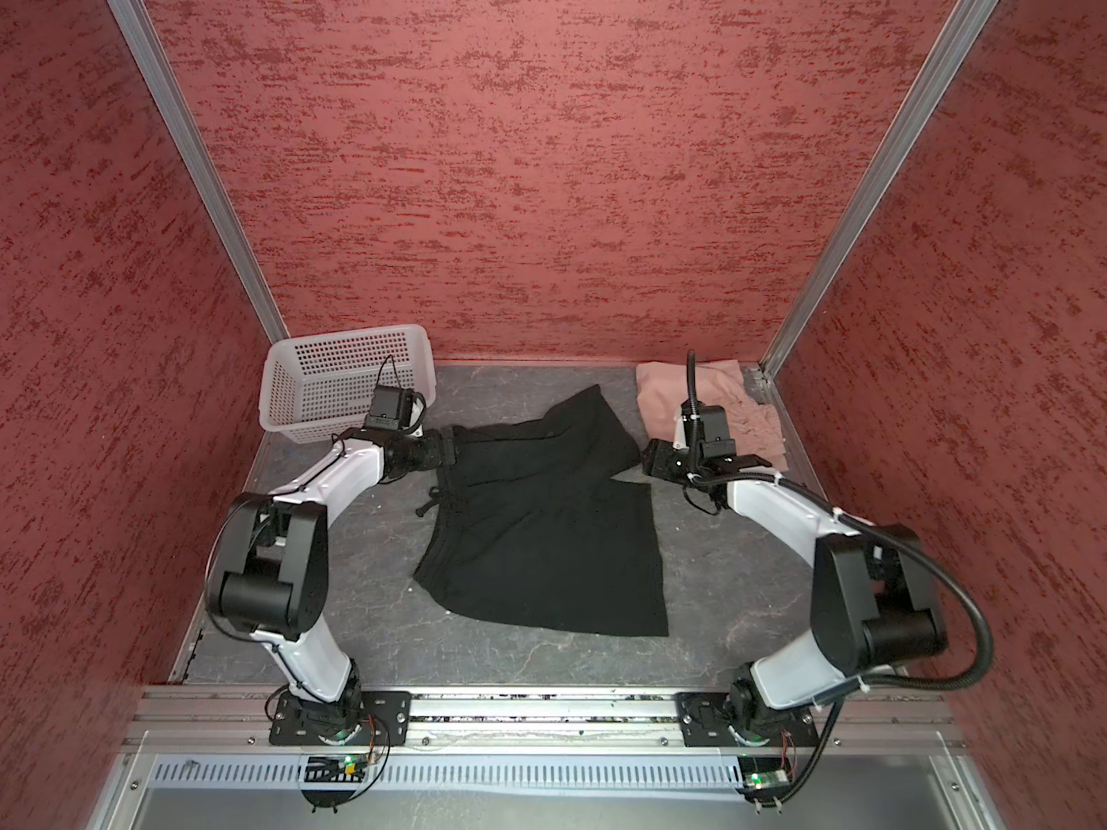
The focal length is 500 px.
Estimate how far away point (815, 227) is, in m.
0.992
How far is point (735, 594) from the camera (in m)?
0.889
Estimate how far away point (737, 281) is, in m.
1.089
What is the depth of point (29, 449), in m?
0.585
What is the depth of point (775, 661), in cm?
62.3
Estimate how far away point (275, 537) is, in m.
0.522
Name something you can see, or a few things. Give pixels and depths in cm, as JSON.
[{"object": "black shorts", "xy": [541, 519], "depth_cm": 94.5}, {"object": "white plastic basket", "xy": [315, 385], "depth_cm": 118.4}]
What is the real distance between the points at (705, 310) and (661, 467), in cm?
47.6
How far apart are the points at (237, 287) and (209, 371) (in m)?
0.210
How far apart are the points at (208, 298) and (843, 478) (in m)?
1.290
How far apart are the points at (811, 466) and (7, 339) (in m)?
1.367
